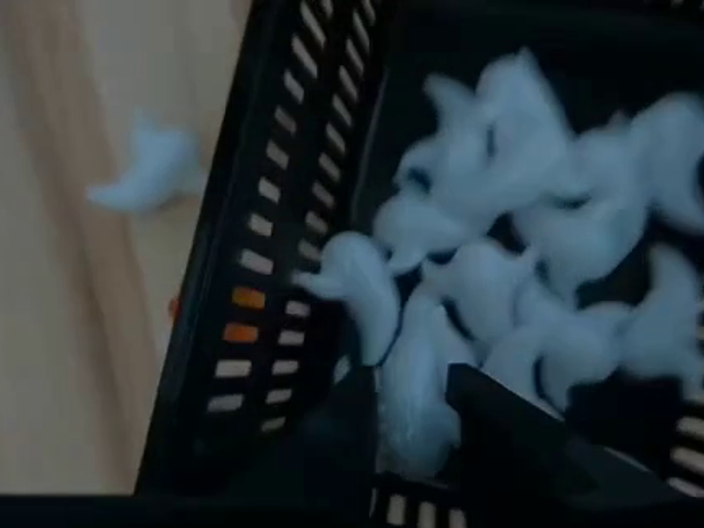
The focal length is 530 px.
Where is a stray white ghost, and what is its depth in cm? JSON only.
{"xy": [165, 172], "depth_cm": 14.9}
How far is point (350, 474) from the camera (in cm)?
7.1
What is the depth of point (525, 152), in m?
0.128
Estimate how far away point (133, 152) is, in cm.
15.2
